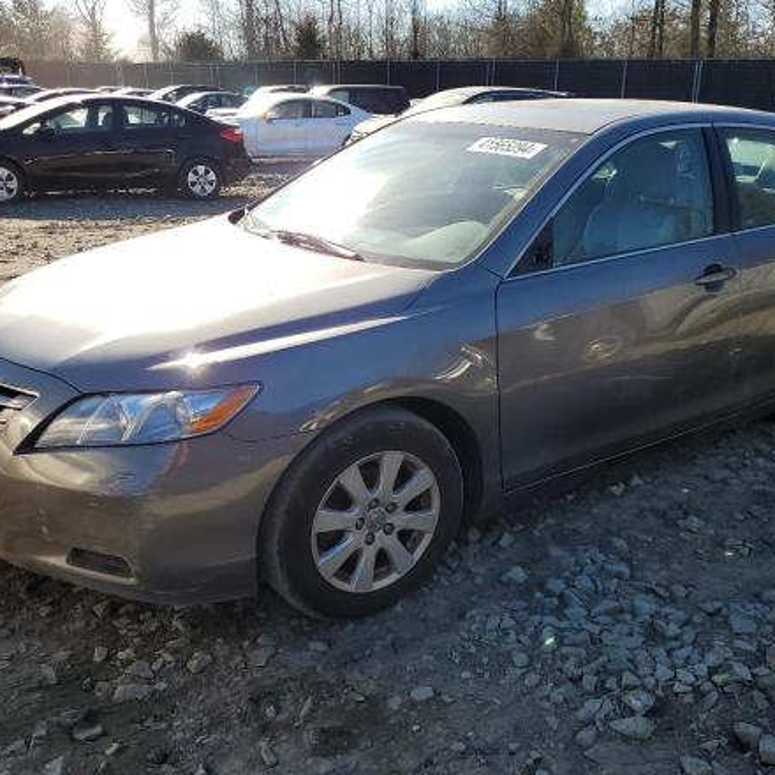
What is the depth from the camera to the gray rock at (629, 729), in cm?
274.0
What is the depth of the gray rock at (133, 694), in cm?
285.8
